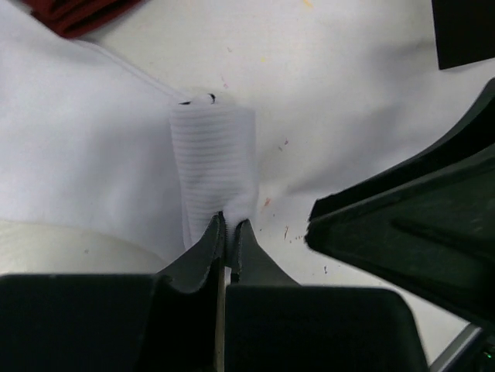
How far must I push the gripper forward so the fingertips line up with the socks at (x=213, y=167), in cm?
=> about 2.1 centimetres
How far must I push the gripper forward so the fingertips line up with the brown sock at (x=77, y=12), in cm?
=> about 5.1 centimetres
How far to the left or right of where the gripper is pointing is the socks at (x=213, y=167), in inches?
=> left 0.4 inches
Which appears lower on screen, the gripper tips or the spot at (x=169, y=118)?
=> the gripper tips
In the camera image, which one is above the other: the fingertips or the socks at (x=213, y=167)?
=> the socks at (x=213, y=167)
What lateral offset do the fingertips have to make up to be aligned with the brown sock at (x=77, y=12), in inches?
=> left 2.5 inches
